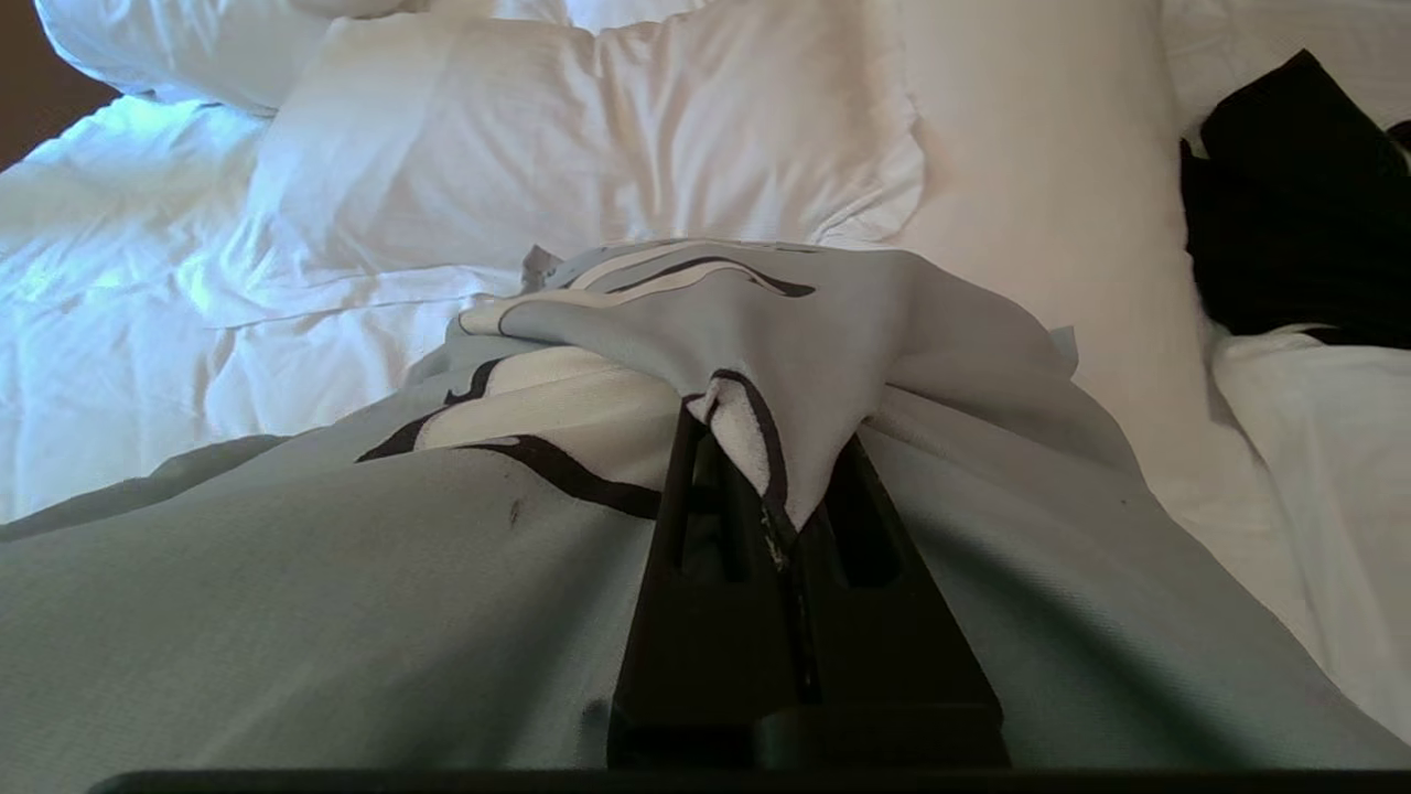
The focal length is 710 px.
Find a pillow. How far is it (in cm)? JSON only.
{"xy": [477, 139], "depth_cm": 72.9}
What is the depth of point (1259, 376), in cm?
64.7
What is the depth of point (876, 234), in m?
0.618
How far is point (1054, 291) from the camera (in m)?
0.594
